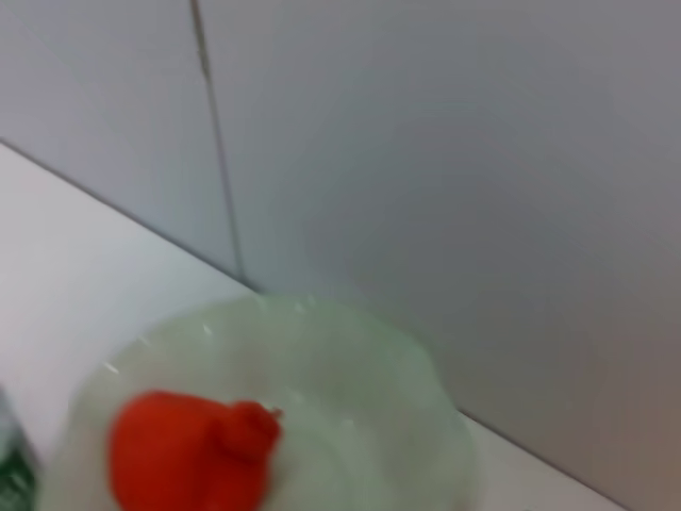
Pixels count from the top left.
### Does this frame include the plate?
yes

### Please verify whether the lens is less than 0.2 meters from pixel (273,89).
no

